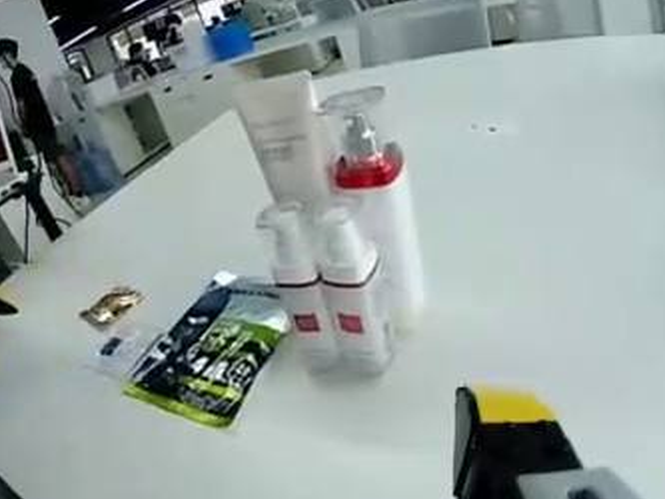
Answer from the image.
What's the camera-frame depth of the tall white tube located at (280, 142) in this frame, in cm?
24.6 cm
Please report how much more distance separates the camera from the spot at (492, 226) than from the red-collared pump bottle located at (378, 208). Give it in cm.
13.2 cm
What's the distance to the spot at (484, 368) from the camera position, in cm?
25.2 cm
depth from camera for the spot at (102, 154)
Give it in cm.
322.0 cm
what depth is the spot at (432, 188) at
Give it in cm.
45.6 cm
